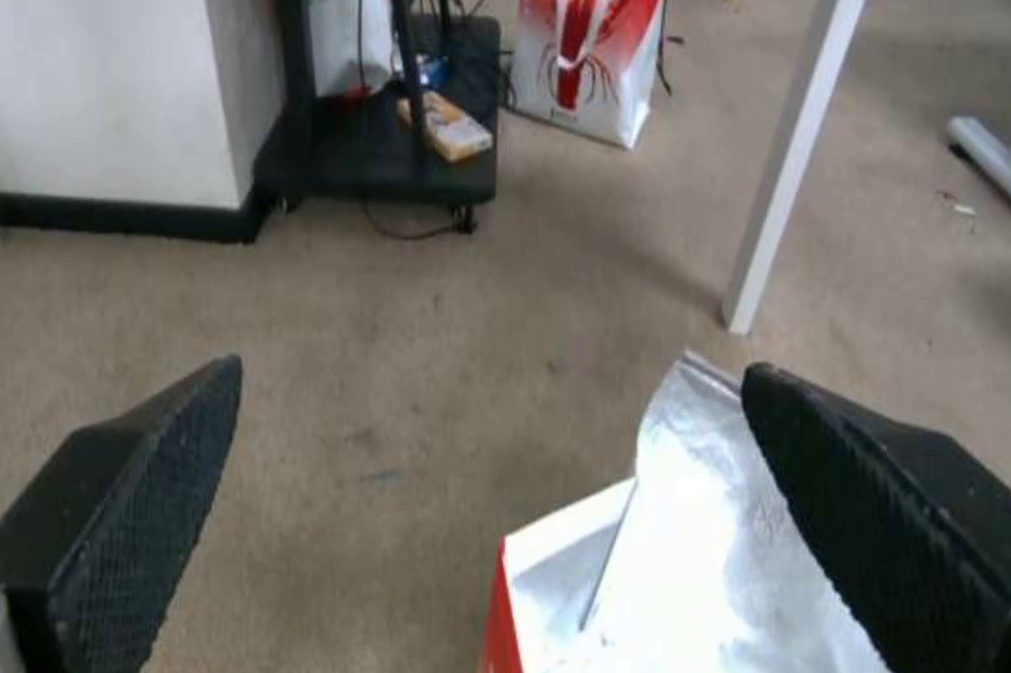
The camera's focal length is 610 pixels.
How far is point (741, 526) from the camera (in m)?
0.426
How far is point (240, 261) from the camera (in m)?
1.013
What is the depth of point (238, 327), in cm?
91.1
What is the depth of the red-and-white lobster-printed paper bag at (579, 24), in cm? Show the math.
Real span ~ 28.4 cm
Edge pixels: (520, 16), (659, 36)
Span in the image = sqrt((659 - 520)**2 + (36 - 16)**2) = 140 px
Depth = focal length * real span / span in the image = 610 * 28.4 / 140 = 123.7 cm
